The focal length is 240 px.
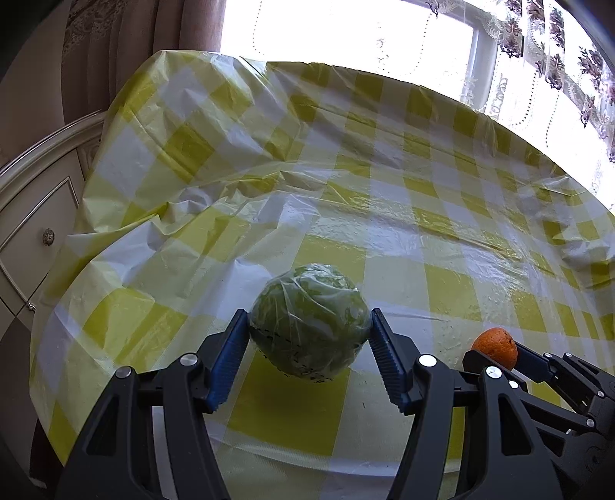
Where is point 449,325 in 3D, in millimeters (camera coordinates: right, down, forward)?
(109, 55, 155)

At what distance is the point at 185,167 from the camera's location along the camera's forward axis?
238 millimetres

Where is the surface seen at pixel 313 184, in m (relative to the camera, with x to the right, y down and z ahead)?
(0.005, -0.086, 0.276)

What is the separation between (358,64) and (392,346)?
0.536m

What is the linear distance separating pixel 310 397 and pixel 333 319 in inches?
2.20

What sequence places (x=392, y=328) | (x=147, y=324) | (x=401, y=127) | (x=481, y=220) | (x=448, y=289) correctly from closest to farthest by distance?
(x=147, y=324) < (x=392, y=328) < (x=448, y=289) < (x=481, y=220) < (x=401, y=127)

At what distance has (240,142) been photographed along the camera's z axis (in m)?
0.282

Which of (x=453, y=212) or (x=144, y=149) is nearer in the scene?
(x=144, y=149)

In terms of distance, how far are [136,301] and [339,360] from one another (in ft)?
0.442

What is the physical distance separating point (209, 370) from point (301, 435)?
0.221 ft

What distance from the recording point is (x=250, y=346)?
13.1cm

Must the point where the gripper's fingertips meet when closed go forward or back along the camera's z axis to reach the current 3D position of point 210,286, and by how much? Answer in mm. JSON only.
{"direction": "forward", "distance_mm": 22}

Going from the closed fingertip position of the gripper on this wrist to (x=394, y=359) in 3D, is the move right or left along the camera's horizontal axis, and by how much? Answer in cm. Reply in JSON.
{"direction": "right", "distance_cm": 3.2}

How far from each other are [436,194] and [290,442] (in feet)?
1.205

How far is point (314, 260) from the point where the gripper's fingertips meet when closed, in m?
0.069

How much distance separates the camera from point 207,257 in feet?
0.565

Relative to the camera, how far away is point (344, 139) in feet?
1.212

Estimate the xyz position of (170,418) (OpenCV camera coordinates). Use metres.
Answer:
(-0.038, 0.045, 0.045)

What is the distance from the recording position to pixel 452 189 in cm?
34.6

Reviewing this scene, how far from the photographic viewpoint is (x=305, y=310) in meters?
0.095

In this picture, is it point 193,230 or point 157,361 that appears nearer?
point 157,361

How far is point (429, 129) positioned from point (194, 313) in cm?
50.5

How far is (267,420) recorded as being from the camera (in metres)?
0.100

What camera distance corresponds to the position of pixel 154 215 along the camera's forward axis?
0.195 m

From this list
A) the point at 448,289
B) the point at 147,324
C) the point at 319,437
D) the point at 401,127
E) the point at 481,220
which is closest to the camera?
the point at 319,437

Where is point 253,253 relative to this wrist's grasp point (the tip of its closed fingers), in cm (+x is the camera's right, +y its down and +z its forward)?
(-4.4, -3.6, 5.5)
